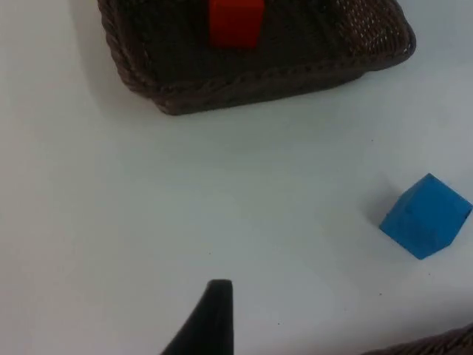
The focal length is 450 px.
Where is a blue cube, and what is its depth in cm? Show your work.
Position in the image: (426, 214)
Edges: (404, 247), (449, 187)
Apparent size = √((449 − 404)² + (247 − 187)²) = 75 px
Physical size ≈ 6.8 cm
Distance = focal length × physical size ÷ apparent size = 450 × 6.8 ÷ 75 = 40.8 cm
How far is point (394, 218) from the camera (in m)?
0.41
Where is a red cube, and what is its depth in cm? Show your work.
Position in the image: (235, 22)
Edges: (209, 24), (261, 24)
Apparent size = 261 − 209 = 52 px
Physical size ≈ 5.1 cm
Distance = focal length × physical size ÷ apparent size = 450 × 5.1 ÷ 52 = 44.1 cm
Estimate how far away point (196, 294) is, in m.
0.38
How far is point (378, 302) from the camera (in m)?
0.40
